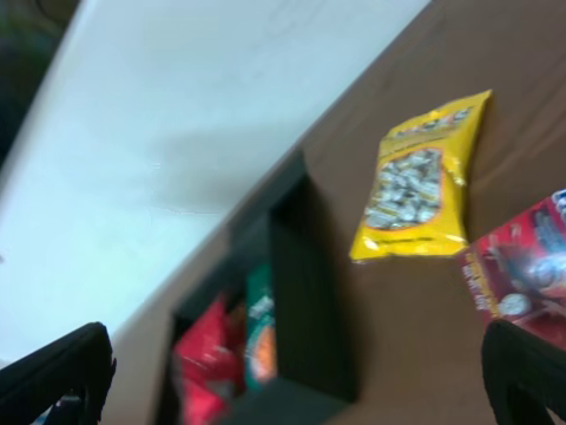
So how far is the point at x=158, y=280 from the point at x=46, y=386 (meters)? 0.853m or so.
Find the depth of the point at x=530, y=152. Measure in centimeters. Around 27.7cm.
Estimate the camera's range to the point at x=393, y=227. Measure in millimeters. Roughly 323mm from the viewpoint.
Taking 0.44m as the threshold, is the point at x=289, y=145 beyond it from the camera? yep
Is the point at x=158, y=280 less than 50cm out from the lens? nope
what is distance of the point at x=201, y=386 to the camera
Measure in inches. That's 16.2in.
